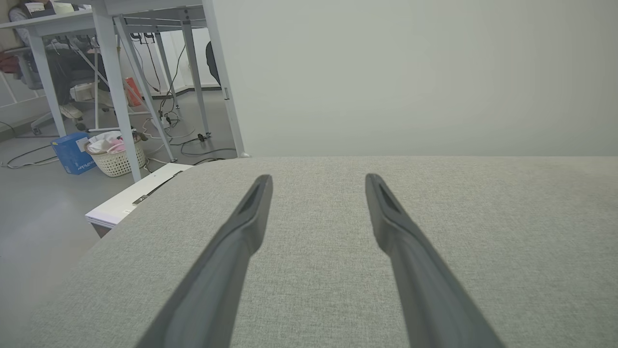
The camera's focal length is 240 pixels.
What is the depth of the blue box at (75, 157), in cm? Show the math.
Real span ≈ 22.7 cm
Endpoints: (67, 135), (81, 172)
Span in the image = √((81 - 67)² + (172 - 135)²) = 40 px
Distance from the camera = focal length × real span / span in the image = 240 × 22.7 / 40 = 136.2 cm
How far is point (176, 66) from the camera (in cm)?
266.5
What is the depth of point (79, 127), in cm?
208.0
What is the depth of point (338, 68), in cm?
60.9
